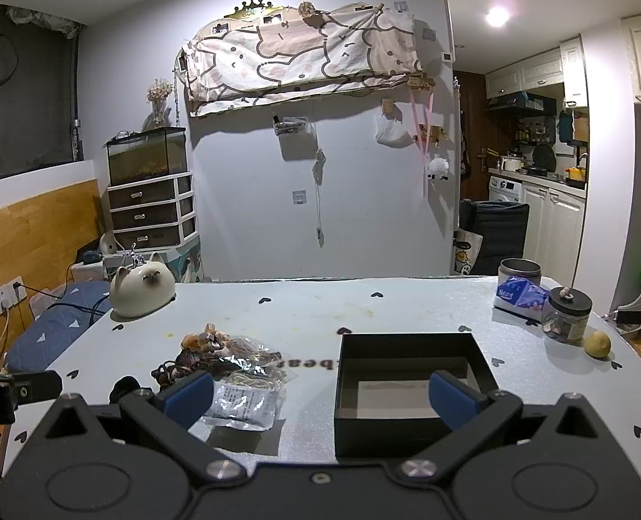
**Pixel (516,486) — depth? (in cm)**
4.1cm.

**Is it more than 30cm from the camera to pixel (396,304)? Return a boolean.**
True

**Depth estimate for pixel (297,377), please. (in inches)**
19.3in.

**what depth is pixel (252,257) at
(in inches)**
58.3in.

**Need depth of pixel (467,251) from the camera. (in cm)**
145.7cm.

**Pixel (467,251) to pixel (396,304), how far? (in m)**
0.928m.

